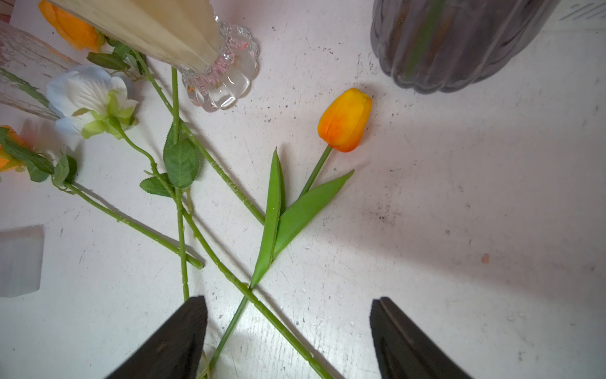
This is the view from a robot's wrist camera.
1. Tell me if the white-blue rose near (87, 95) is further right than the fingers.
No
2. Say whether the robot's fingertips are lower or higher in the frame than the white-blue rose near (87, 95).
Lower
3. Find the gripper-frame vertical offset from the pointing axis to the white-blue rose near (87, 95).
Up 2.8 in
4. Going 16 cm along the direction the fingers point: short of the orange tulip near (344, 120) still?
No
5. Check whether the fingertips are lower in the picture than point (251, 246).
Yes
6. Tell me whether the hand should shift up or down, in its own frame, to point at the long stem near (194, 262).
Down
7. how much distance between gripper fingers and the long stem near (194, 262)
Around 6.1 in
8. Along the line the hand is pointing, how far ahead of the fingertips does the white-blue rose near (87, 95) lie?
Around 7.2 in
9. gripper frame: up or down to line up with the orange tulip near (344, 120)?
Up
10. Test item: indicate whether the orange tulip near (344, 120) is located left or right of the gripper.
Right
